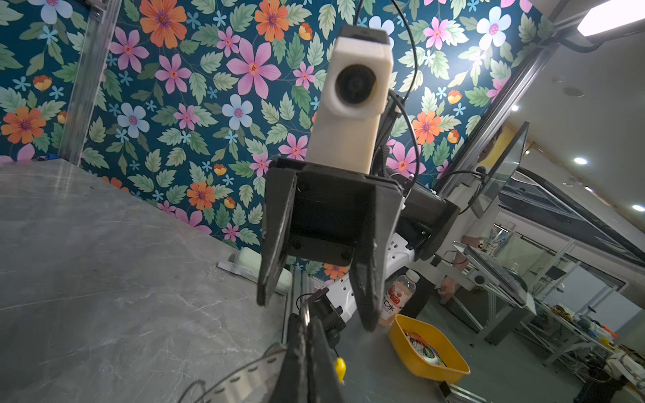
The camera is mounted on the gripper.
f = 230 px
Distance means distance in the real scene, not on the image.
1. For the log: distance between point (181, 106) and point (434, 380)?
It comes to 104.3 cm.
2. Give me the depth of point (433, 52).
Its depth is about 60.4 cm.
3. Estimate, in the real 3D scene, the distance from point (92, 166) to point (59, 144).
Around 8.4 cm.
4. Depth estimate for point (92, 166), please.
Roughly 68.1 cm from the viewpoint.
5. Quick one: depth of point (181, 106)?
It's 64.2 cm away.
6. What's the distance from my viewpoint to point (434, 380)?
About 66.0 cm.
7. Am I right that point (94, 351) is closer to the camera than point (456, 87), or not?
Yes.
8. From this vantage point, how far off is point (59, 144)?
The camera is 62.5 cm from point (59, 144).
